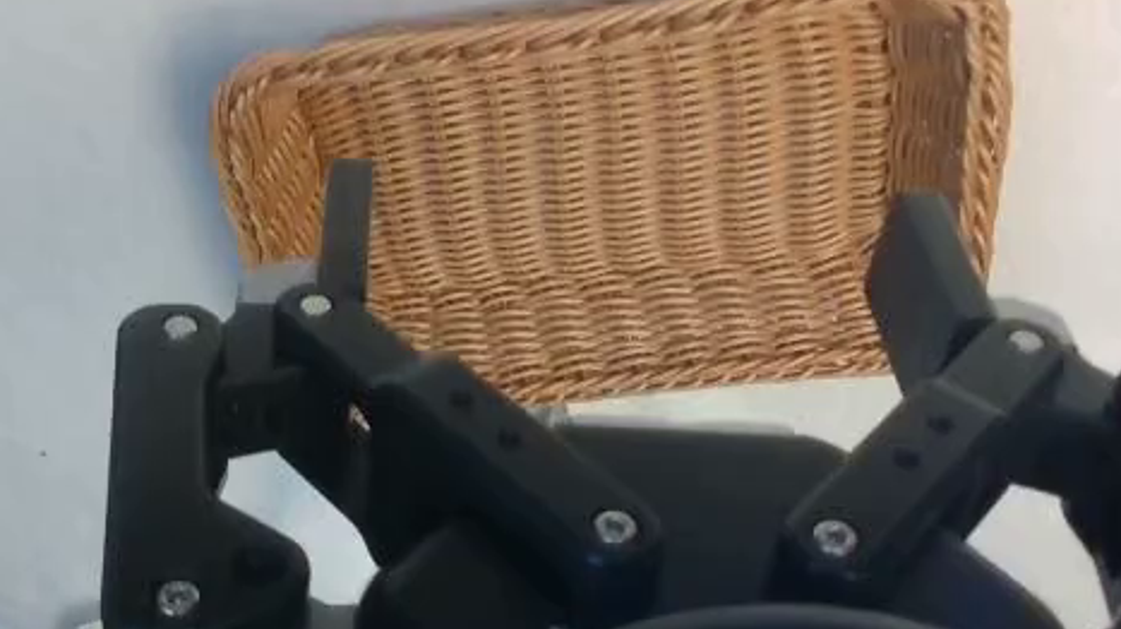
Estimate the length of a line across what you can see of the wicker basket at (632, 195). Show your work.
Real size ≈ 29.8 cm
Edge pixels: (246, 256), (1004, 146)
Size in the image = sqrt((1004 - 246)^2 + (256 - 146)^2) = 766 px
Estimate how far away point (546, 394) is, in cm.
66.1
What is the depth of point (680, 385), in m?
0.656
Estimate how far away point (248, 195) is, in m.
0.578
